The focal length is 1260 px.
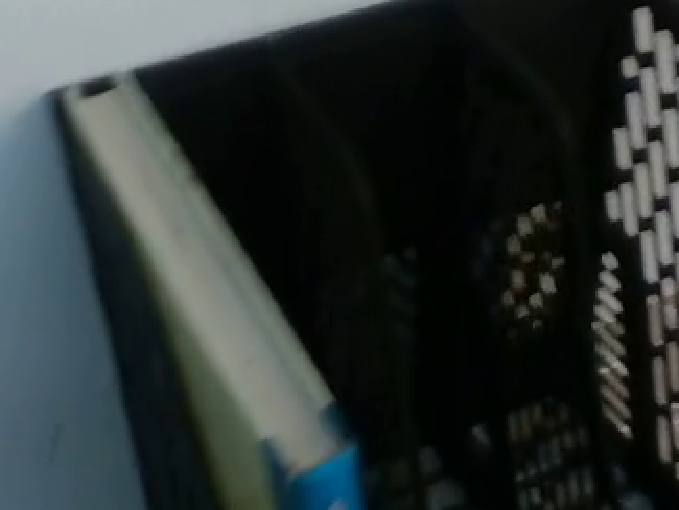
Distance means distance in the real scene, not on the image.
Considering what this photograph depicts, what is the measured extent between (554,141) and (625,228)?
13.4 cm

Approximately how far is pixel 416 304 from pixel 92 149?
0.728 ft

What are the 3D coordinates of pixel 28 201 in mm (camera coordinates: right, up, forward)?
(-117, 20, 474)

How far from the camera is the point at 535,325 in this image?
22.31 inches

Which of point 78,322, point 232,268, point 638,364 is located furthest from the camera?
point 638,364

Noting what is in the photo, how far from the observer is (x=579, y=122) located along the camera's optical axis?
0.585 m

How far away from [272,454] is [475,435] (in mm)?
330

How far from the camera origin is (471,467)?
0.654m

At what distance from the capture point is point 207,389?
378 mm

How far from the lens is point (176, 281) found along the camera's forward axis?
0.382 metres

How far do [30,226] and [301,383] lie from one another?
17.8 centimetres

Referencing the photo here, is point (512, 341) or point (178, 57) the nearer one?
point (178, 57)

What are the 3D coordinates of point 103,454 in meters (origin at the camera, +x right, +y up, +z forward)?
(-0.110, -0.093, 0.584)

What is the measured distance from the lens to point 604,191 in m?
0.604

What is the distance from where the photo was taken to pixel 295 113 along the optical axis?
0.473 meters

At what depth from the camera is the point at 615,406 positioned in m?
0.663

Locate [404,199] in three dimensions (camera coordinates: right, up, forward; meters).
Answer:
(0.029, 0.025, 0.561)

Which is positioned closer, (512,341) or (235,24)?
(235,24)

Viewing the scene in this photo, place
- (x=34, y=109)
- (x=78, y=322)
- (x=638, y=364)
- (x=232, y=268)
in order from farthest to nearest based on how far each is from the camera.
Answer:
(x=638, y=364)
(x=78, y=322)
(x=34, y=109)
(x=232, y=268)

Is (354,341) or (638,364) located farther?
(638,364)

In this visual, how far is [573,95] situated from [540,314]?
10.1 centimetres

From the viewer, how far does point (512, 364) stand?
0.583 metres

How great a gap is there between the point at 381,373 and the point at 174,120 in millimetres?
124
